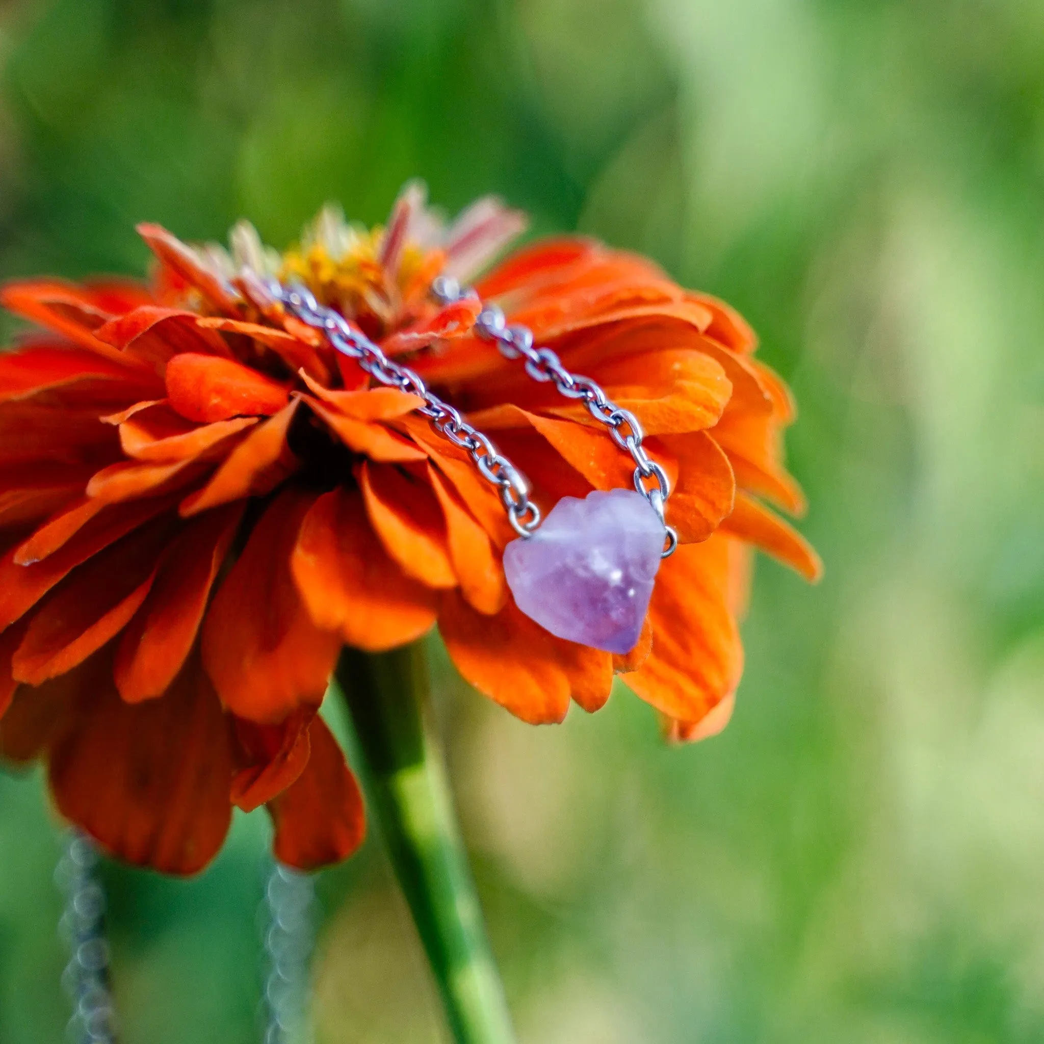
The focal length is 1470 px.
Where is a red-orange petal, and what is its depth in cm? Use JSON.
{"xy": [267, 624], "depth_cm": 11.9}
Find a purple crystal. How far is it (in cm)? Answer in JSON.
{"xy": [590, 569], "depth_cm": 11.8}
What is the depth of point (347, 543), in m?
0.120
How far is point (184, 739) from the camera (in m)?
0.137
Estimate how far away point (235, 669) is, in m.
0.116
